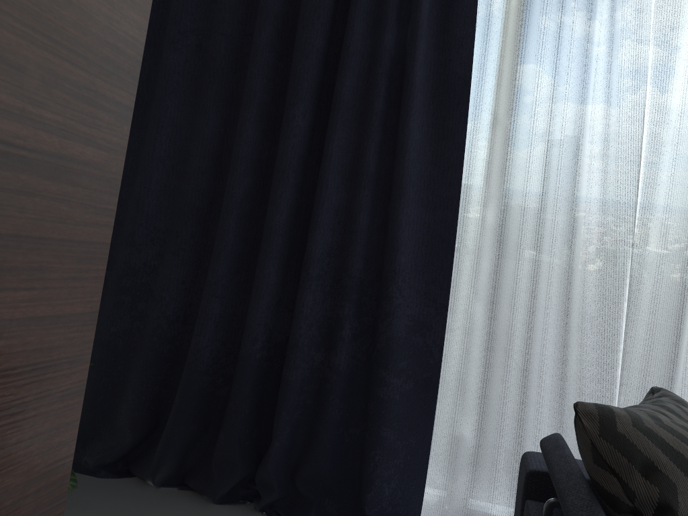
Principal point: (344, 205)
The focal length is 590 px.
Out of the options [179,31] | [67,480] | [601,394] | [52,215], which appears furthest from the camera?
[179,31]

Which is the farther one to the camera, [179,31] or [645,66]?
[179,31]

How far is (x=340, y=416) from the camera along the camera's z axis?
2155 millimetres

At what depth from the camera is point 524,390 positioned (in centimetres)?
206

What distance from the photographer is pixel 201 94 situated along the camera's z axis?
2.38 metres

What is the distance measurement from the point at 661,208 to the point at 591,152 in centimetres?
30

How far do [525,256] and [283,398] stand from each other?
101 centimetres

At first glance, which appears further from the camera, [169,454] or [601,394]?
[169,454]

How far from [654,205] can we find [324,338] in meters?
1.26

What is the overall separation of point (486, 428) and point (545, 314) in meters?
0.45

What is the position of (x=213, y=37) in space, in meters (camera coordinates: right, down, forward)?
(-0.53, -0.68, 2.39)

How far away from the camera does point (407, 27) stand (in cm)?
229

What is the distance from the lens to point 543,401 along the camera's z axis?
2.08 m

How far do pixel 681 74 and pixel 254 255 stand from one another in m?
1.70

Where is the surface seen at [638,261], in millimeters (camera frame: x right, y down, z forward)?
(1011, 192, 2036)

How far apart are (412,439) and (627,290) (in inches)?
35.6

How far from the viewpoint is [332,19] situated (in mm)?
2347

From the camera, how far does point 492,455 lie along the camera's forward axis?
82.3 inches

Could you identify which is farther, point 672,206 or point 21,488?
point 672,206

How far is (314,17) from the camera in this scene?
7.50 feet

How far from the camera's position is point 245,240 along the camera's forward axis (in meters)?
2.32

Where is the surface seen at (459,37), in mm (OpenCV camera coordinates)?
(430, -620, 2202)

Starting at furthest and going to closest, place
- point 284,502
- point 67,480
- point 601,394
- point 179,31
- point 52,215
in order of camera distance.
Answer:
point 179,31
point 284,502
point 601,394
point 67,480
point 52,215
